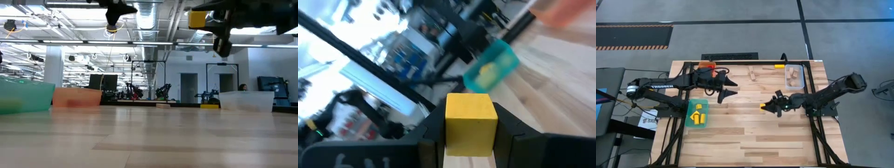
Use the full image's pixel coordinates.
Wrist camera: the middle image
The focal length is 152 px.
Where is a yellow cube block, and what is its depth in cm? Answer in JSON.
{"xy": [469, 122], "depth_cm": 8.2}
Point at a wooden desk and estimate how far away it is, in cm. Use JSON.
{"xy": [558, 84], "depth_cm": 31.4}
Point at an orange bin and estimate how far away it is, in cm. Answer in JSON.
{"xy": [564, 11], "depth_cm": 41.1}
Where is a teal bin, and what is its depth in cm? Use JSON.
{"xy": [491, 65], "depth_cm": 47.2}
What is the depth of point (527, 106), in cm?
34.1
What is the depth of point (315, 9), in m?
3.08
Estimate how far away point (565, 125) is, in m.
0.25
